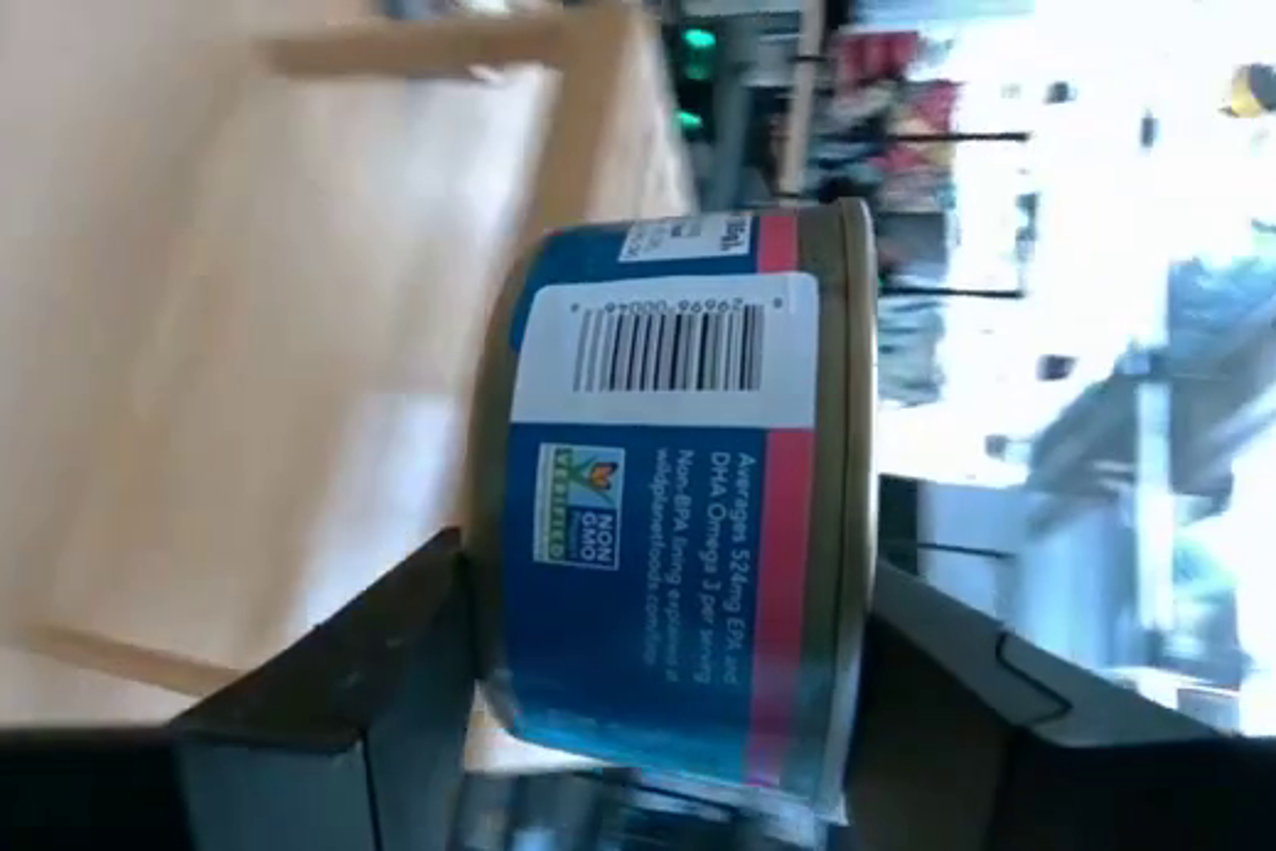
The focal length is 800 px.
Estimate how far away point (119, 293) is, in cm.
27.7
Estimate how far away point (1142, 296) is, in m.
3.513
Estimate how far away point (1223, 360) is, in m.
3.404
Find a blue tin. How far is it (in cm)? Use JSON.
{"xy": [692, 502], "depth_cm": 8.4}
